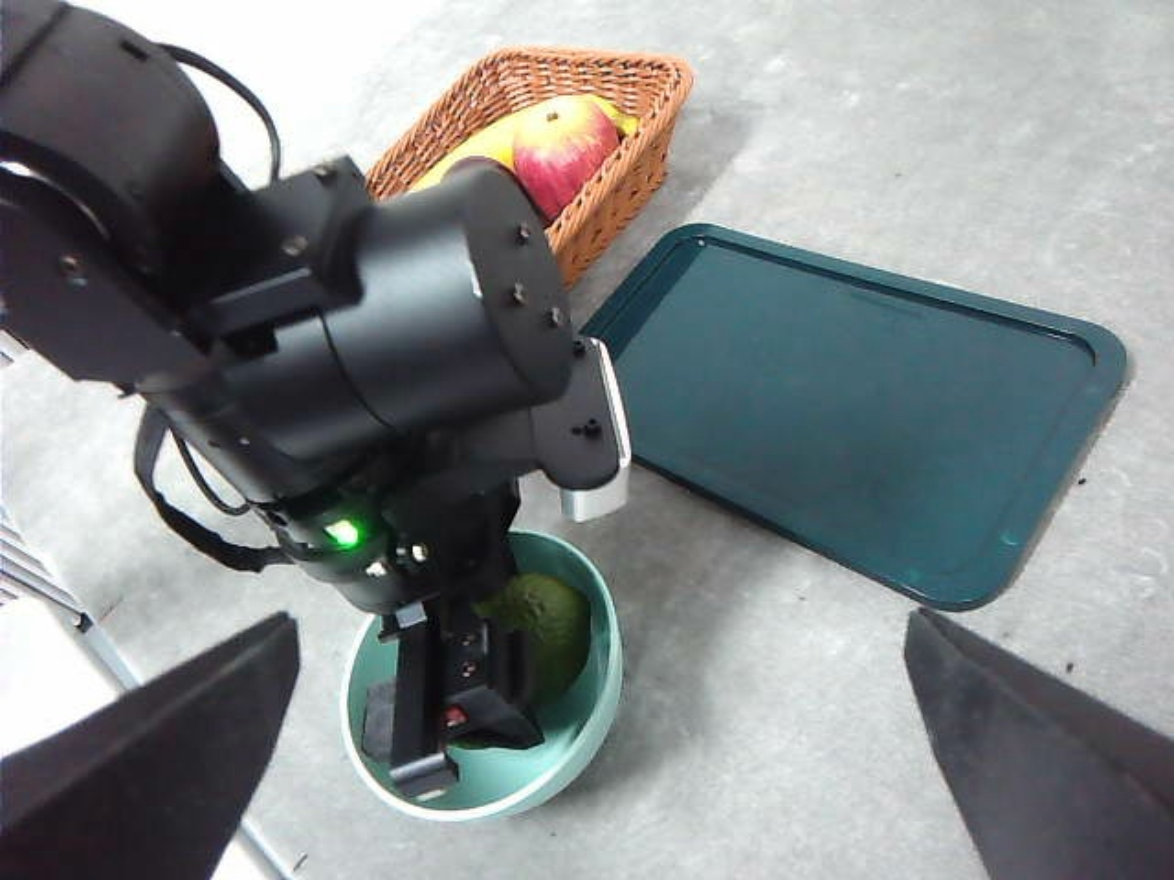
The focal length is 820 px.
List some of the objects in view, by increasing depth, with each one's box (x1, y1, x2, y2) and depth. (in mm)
light green bowl: [341, 532, 622, 821], 347 mm
dark green tray: [583, 226, 1126, 610], 392 mm
red apple: [514, 95, 618, 222], 511 mm
brown wicker basket: [367, 48, 693, 286], 545 mm
yellow banana: [409, 94, 638, 191], 562 mm

